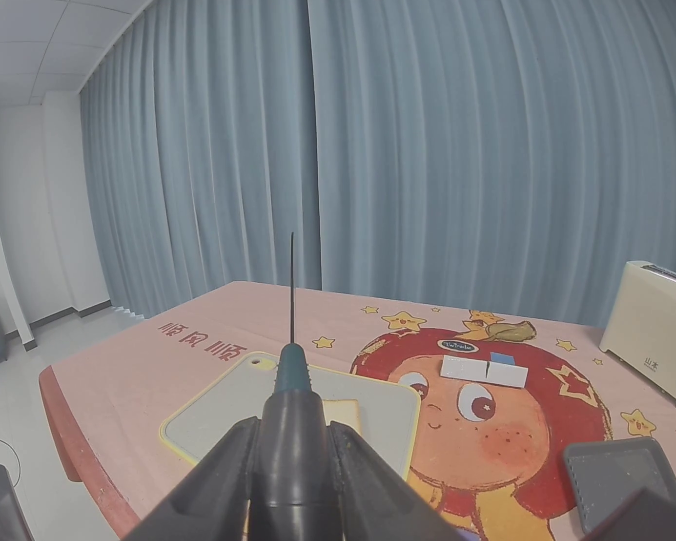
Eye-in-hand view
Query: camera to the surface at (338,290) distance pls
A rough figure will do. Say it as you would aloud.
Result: one hundred sixteen centimetres
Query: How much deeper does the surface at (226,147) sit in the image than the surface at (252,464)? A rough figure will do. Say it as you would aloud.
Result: one hundred nineteen centimetres
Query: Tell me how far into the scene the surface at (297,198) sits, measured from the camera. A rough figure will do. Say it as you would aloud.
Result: one hundred ten centimetres
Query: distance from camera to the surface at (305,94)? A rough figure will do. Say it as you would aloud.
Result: ninety-eight centimetres
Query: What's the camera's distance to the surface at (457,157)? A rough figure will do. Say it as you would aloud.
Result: eighty-six centimetres
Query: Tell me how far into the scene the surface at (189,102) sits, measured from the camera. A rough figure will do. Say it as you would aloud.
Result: one hundred twenty-two centimetres
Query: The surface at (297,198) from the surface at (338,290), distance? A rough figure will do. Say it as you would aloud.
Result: forty-five centimetres
